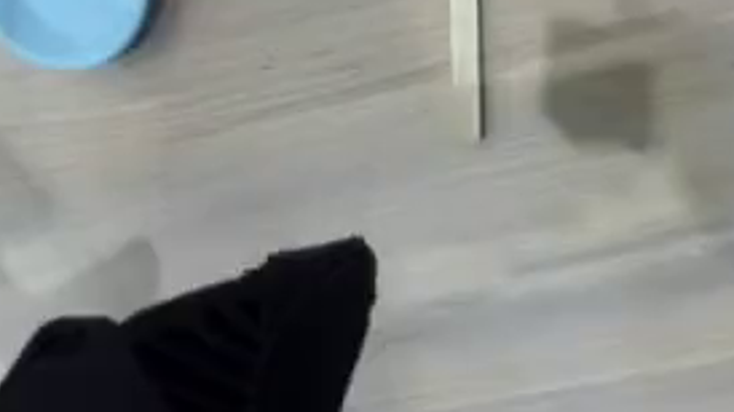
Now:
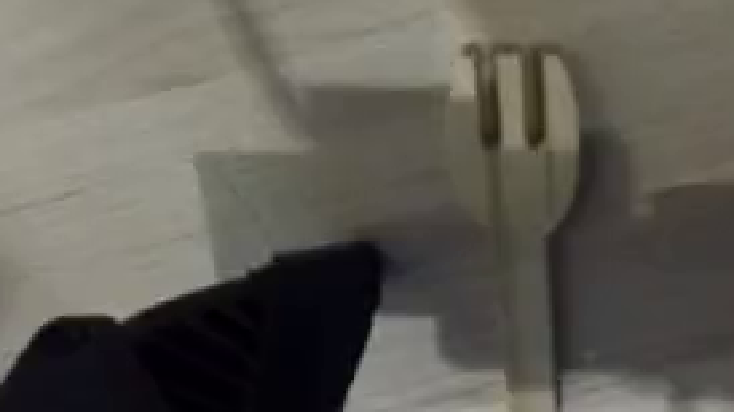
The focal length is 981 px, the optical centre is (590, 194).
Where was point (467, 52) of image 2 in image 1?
out of view
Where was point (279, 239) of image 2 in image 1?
out of view
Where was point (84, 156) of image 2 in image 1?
out of view
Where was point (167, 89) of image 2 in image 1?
out of view
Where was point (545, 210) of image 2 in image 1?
out of view
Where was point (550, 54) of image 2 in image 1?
out of view
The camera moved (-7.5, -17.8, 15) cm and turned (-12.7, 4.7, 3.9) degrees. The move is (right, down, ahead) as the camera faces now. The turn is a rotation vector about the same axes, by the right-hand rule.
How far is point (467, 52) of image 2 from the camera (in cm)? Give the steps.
Match in image 1: out of view, so can't triangulate
Depth by eye ≈ 18.3 cm
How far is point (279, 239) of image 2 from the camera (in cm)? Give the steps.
Match in image 1: out of view, so can't triangulate
Depth by eye ≈ 20.4 cm
